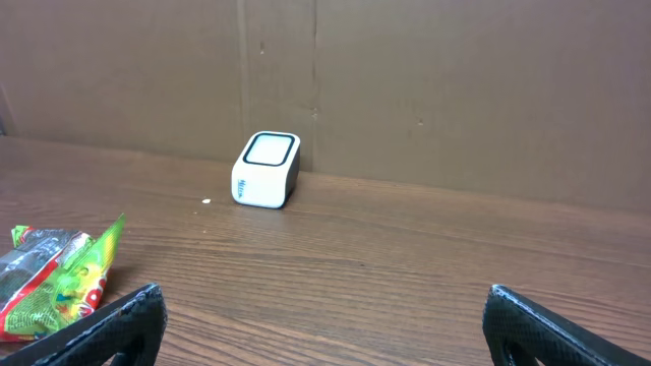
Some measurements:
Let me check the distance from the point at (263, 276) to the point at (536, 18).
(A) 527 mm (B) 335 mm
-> (A) 527 mm
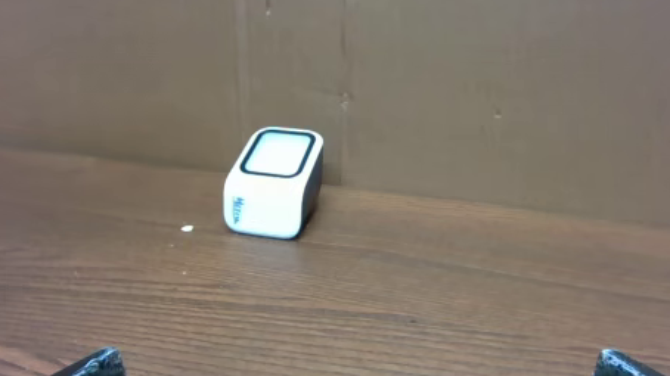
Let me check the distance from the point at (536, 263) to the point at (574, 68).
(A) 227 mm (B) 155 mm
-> (A) 227 mm
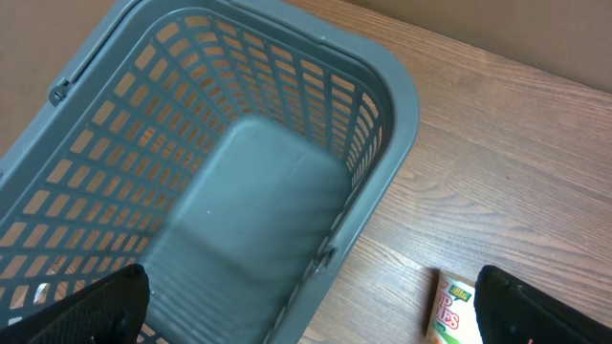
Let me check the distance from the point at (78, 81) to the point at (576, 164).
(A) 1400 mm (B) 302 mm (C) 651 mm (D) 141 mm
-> (C) 651 mm
